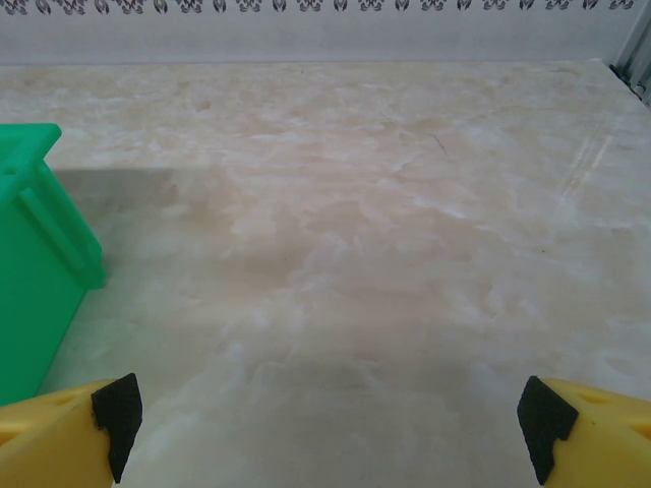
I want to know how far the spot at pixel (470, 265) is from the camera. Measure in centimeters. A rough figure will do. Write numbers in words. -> twenty-two centimetres
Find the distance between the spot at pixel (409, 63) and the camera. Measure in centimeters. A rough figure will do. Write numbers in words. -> thirty-nine centimetres
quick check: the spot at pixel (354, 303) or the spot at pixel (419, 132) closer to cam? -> the spot at pixel (354, 303)
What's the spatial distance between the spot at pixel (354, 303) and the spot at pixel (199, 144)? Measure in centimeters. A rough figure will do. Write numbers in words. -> eighteen centimetres
